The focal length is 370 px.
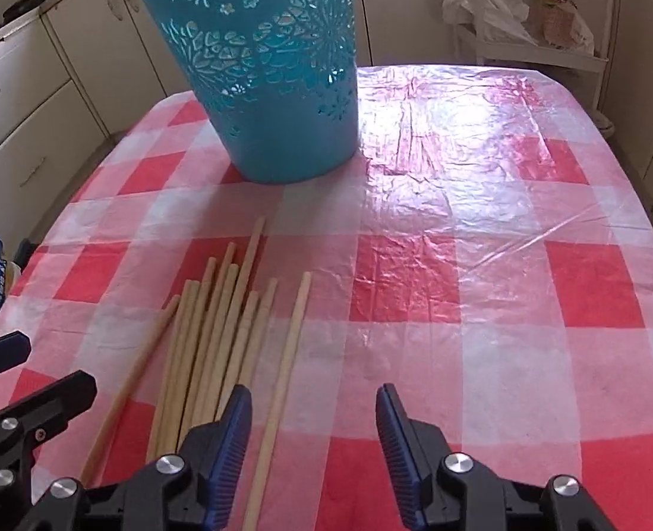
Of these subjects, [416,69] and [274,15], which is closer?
[274,15]

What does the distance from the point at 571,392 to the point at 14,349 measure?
0.279 m

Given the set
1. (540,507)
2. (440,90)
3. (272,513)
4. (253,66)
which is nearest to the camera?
(540,507)

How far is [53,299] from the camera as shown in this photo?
22.1 cm

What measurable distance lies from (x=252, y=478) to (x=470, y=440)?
92mm

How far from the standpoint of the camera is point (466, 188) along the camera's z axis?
0.726 ft

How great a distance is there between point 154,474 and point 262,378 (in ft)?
0.329

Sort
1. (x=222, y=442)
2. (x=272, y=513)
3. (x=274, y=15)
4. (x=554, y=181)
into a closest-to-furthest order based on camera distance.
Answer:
1. (x=222, y=442)
2. (x=272, y=513)
3. (x=274, y=15)
4. (x=554, y=181)

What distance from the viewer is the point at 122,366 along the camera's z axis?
0.177 meters

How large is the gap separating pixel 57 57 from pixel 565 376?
1661 mm

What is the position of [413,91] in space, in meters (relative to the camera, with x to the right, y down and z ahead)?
(0.082, -0.167, 0.314)

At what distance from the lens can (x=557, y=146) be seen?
0.237 metres

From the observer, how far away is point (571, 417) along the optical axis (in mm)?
122

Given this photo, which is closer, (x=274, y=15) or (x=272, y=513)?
(x=272, y=513)

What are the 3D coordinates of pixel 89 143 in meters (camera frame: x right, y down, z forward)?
(-0.966, -0.535, 1.224)

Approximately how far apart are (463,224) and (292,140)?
118 mm

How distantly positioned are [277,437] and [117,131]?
62.85 inches

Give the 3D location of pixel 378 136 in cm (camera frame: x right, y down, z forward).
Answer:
(4.1, -10.2, 27.3)

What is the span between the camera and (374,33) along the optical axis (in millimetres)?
904

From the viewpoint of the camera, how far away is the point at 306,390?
0.509ft

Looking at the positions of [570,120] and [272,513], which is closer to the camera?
[272,513]

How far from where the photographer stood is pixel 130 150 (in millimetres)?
345

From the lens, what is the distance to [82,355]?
185 mm
